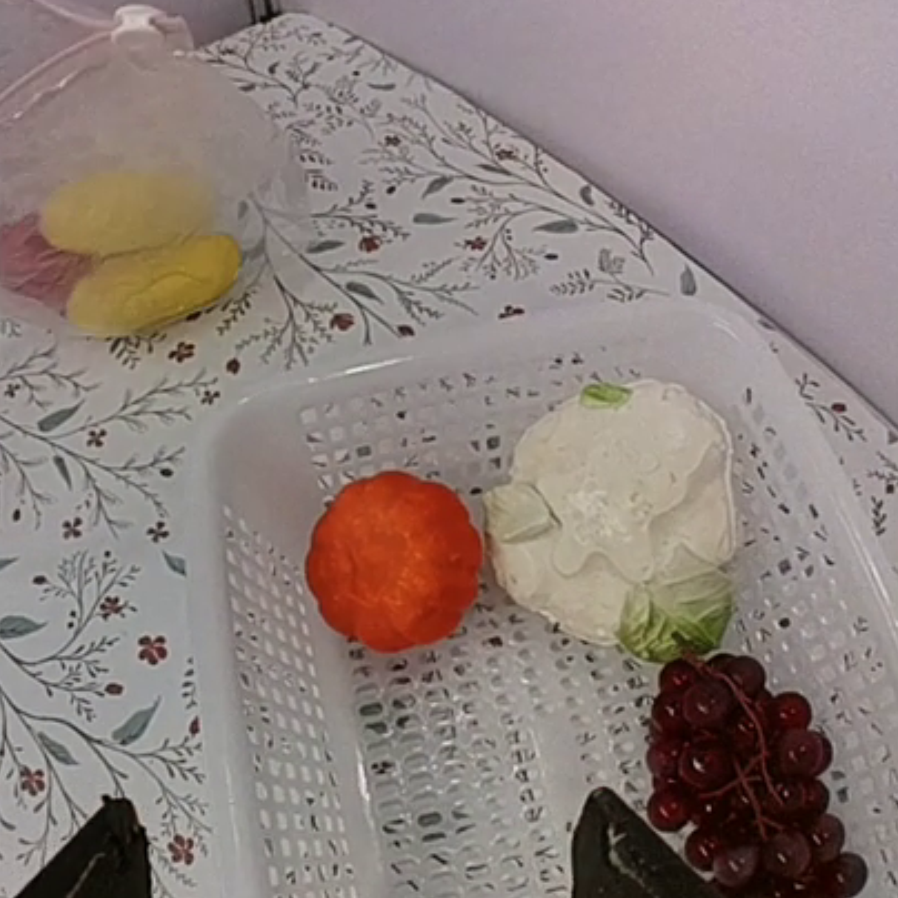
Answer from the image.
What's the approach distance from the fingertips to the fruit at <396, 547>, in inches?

~8.0 inches

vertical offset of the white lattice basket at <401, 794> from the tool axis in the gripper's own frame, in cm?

down 19.2 centimeters

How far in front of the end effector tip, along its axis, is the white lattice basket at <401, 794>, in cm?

~15.9 centimeters

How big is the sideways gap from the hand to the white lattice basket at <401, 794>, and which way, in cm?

right 2.3 centimeters

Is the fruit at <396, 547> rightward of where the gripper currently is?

yes

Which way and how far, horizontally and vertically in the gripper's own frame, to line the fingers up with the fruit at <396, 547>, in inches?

right 0.8 inches; down 3.3 inches

